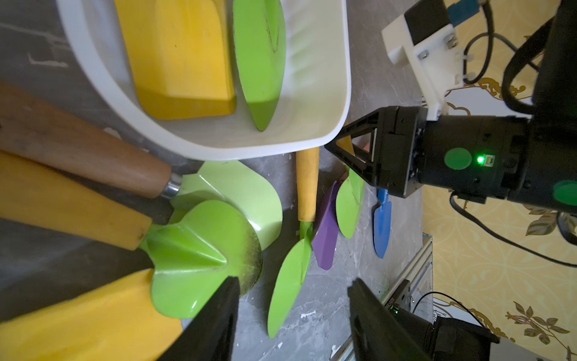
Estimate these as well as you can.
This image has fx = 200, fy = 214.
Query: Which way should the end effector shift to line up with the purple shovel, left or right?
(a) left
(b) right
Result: (b) right
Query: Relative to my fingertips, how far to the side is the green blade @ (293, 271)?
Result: Right by 0.4 centimetres.
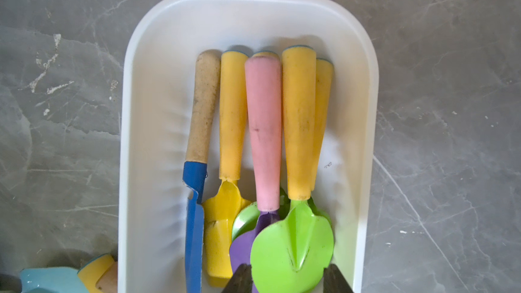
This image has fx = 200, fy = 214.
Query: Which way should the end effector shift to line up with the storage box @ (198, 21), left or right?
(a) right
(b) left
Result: (b) left
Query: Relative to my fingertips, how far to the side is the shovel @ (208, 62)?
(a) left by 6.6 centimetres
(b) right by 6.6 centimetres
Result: (a) left by 6.6 centimetres
